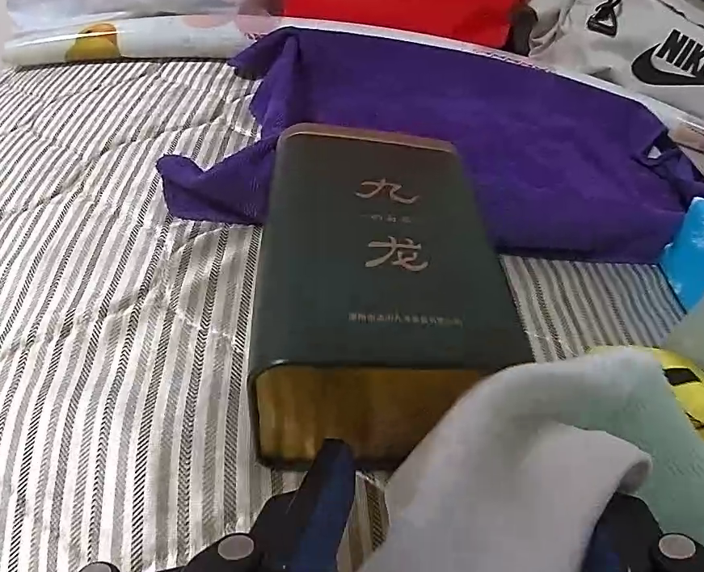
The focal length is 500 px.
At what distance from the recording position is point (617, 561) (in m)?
0.065

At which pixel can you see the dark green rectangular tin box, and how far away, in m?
(374,289), 0.136 m

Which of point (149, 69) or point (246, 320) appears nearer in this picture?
point (246, 320)

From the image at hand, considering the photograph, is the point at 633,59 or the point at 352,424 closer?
the point at 352,424

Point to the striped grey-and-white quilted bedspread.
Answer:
(18,330)

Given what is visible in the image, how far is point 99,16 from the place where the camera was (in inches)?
13.38

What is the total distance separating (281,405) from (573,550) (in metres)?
0.081

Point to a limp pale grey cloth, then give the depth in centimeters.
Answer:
[503, 492], 9.2 centimeters

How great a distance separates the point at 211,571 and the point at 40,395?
137mm

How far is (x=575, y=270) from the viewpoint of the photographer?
10.17 inches

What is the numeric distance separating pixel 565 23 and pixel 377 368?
1.584ft

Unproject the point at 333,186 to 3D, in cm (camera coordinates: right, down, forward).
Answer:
(-0.7, -3.4, 16.8)

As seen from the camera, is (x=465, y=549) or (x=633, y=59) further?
(x=633, y=59)

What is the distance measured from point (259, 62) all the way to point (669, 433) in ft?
1.166

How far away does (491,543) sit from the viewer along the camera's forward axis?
0.088m

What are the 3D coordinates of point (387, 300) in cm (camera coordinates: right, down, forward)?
(1.0, 0.4, 13.3)

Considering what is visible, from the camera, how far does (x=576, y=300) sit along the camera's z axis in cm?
24.1

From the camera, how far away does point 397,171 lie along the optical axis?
18.0cm

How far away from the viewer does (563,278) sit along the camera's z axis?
251 millimetres

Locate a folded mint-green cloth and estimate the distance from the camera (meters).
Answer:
(685, 451), 0.098 meters

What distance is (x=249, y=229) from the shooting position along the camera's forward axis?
0.242m

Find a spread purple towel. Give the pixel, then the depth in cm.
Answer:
[503, 144], 33.5 cm
